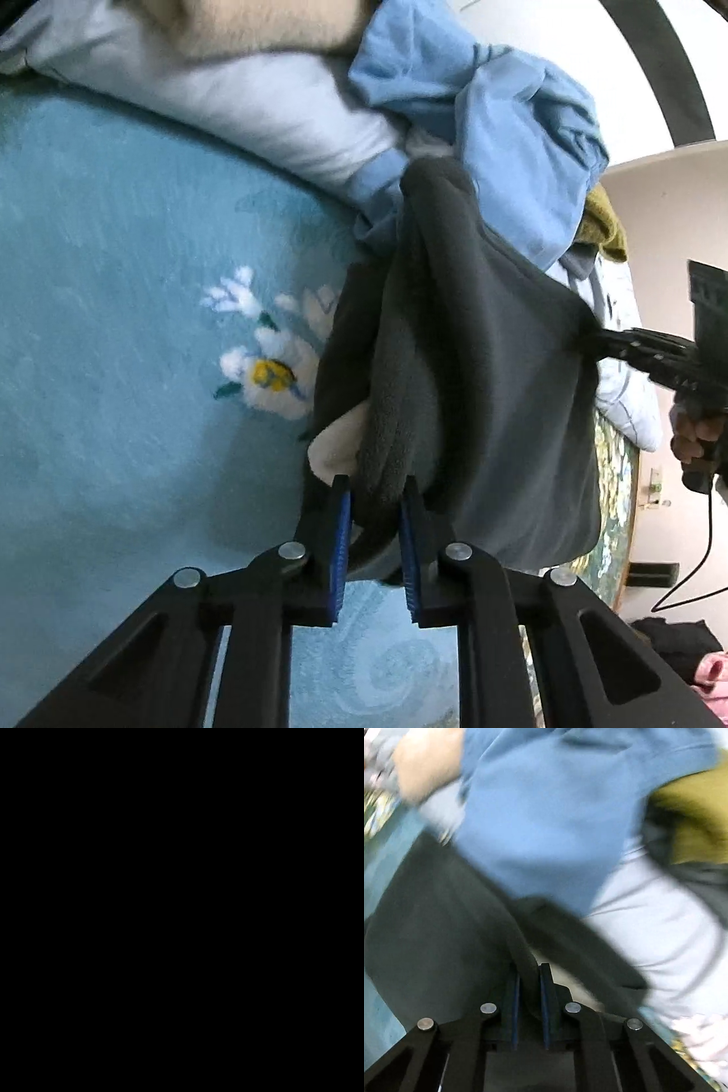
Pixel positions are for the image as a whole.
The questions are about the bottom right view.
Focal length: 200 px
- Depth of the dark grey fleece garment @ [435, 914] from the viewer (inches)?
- about 6.4 in
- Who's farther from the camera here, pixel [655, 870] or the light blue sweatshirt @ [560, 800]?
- pixel [655, 870]
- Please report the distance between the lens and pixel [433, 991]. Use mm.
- about 147 mm
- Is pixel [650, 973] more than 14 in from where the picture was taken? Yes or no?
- no
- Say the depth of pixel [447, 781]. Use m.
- about 0.234 m
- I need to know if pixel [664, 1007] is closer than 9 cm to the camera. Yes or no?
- no
